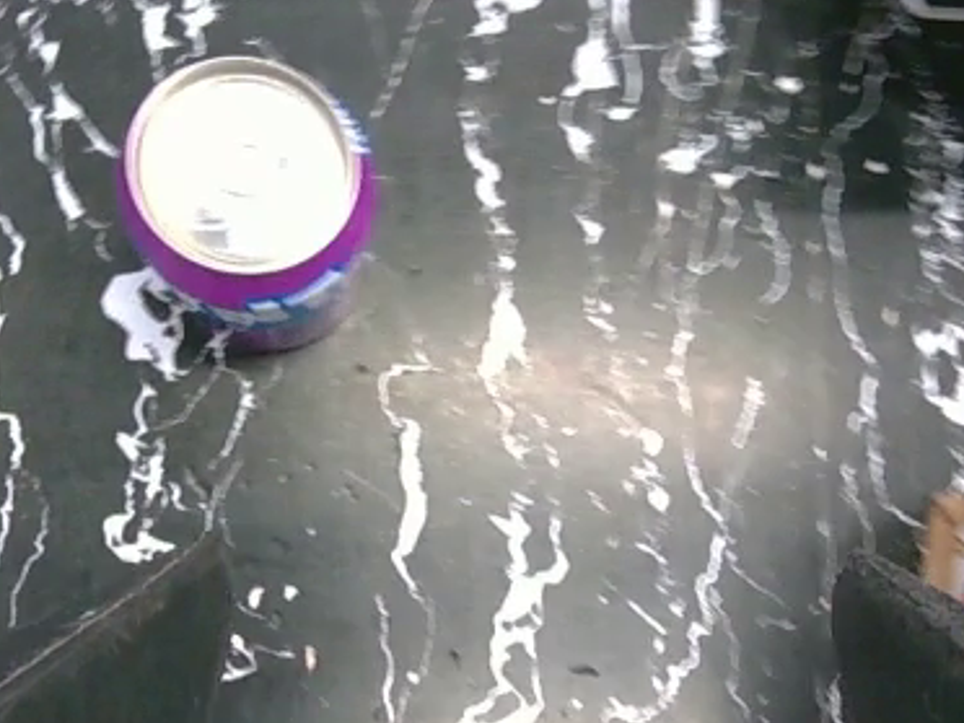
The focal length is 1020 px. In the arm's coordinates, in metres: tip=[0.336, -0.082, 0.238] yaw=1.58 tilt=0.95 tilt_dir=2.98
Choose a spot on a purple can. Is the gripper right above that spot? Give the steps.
Purple can: pixel (242, 167)
Going straight down, the gripper lands at: (394, 520)
Offset right in the picture ~ -0.048 m
Offset up in the picture ~ 0.089 m
Picture right, in the arm's axes = (cos(yaw), sin(yaw)) = (cos(1.58), sin(1.58)) = (-0.009, 1.000)
Picture up, in the arm's axes = (-sin(yaw), cos(yaw)) = (-1.000, -0.009)
Move = offset right * picture right + offset up * picture up = -0.048 * (-0.009, 1.000) + 0.089 * (-1.000, -0.009) = (-0.089, -0.049) m
New position = tip + move = (0.336, -0.082) + (-0.089, -0.049) = (0.247, -0.131) m
Distance to move = sqrt((-0.089)**2 + (-0.049)**2) = 0.102 m
Lined up (within 0.02 m)? 0.102 >= 0.02, so no
